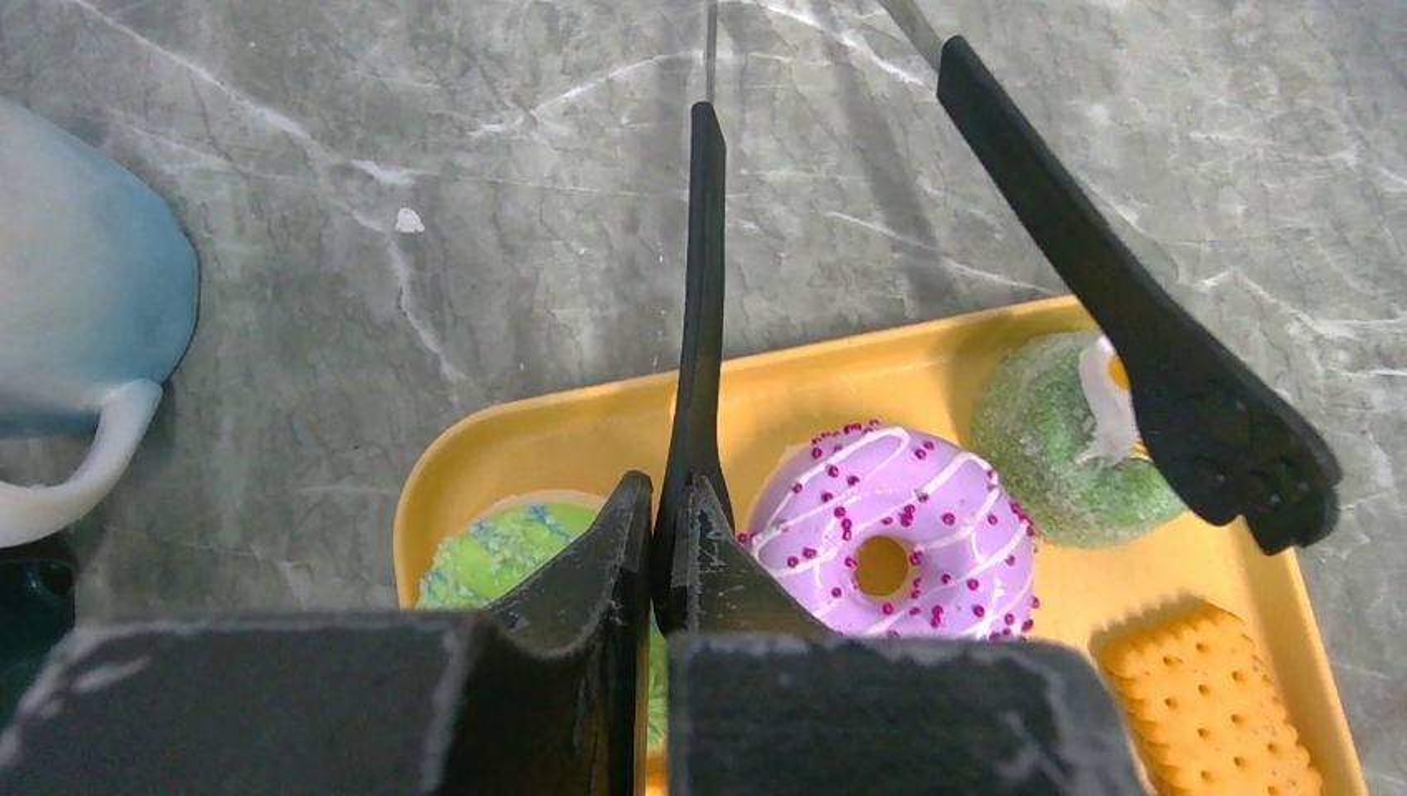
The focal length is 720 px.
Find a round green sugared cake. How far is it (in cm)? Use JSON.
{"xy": [1054, 448], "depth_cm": 16.4}
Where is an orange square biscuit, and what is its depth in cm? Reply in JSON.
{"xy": [1212, 697], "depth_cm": 17.3}
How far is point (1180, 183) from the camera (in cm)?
20.2
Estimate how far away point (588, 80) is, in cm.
21.7
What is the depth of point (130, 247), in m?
0.184
